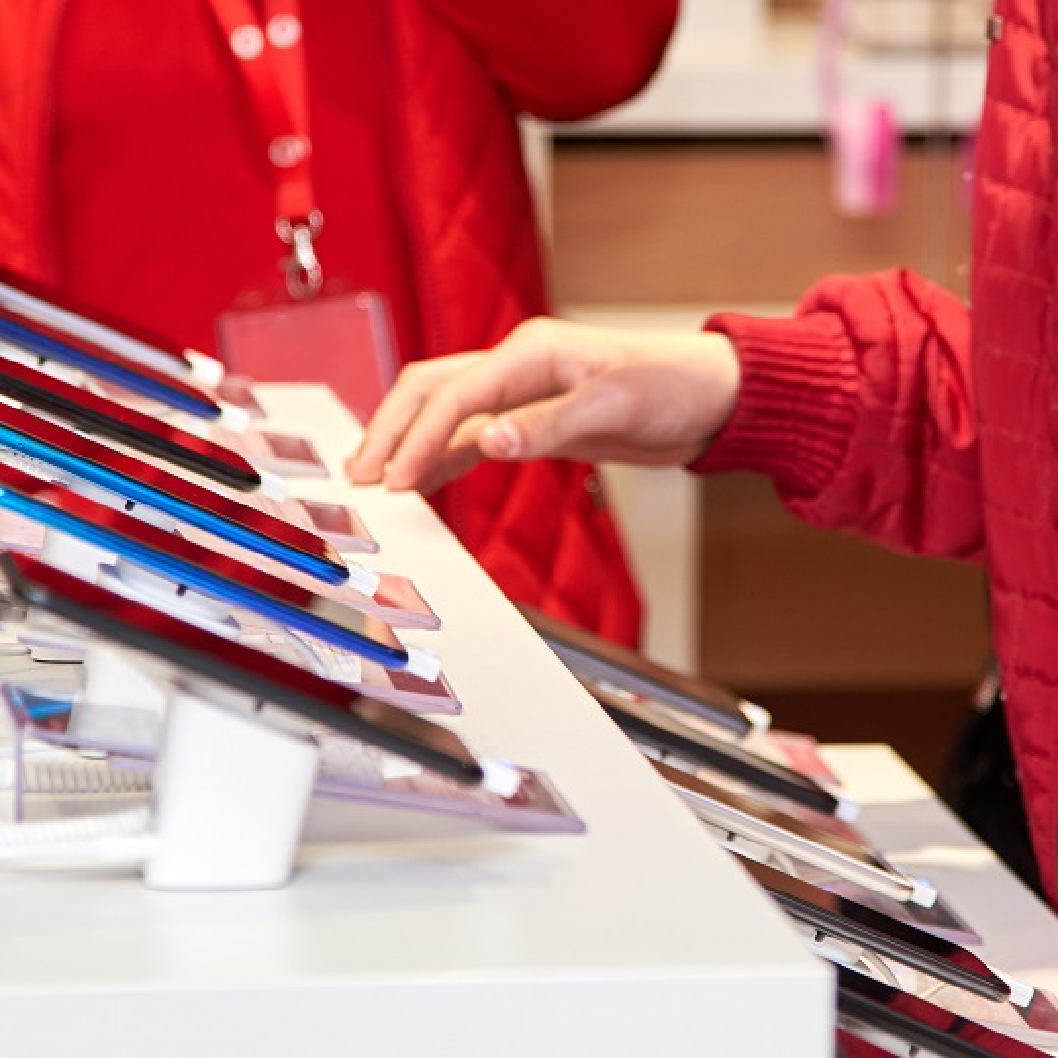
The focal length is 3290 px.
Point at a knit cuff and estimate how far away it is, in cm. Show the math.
Location: (788, 400)
Edge pixels: (780, 490), (800, 316)
Span in pixels = sqrt((800 - 780)^2 + (490 - 316)^2) = 175 px
Physical span ≈ 7.9 cm
Distance from the camera = focal length * physical span / span in pixels = 3290 * 7.9 / 175 = 148.5 cm
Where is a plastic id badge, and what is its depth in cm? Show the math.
Location: (316, 345)
Edge pixels: (218, 334), (394, 355)
Span in pixels = sqrt((394 - 218)^2 + (355 - 334)^2) = 177 px
Physical span ≈ 9.2 cm
Distance from the camera = focal length * physical span / span in pixels = 3290 * 9.2 / 177 = 171.0 cm
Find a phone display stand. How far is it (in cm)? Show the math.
Location: (341, 759)
Edge pixels: (4, 688), (584, 825)
Span in pixels = sqrt((584 - 4)^2 + (825 - 688)^2) = 596 px
Physical span ≈ 17.4 cm
Distance from the camera = focal length * physical span / span in pixels = 3290 * 17.4 / 596 = 96.1 cm
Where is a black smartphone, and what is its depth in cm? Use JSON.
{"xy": [241, 667], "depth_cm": 92.7}
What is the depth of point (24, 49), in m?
1.755
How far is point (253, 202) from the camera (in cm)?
179.3
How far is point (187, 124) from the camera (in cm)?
177.5
